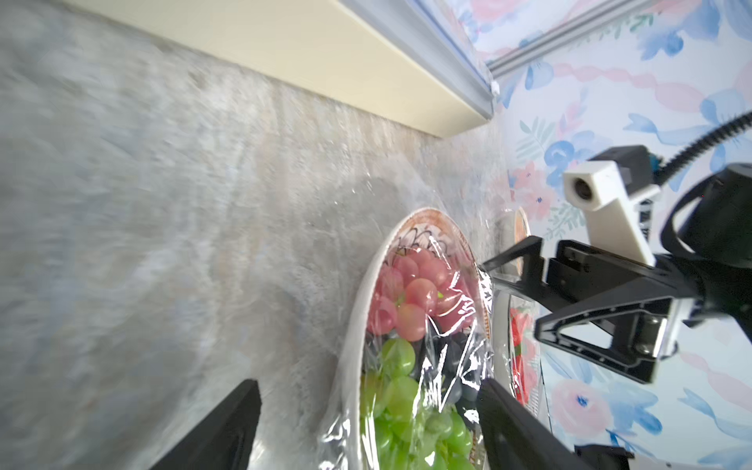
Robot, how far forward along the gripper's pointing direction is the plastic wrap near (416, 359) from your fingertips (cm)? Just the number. 3.1
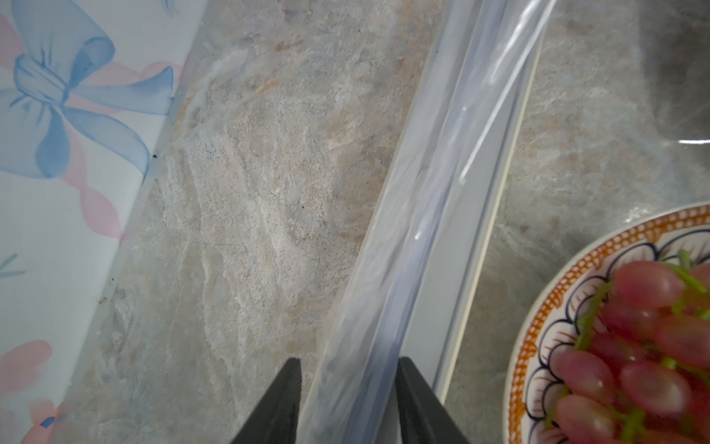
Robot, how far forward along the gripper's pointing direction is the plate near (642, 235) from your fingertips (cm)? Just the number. 3.5
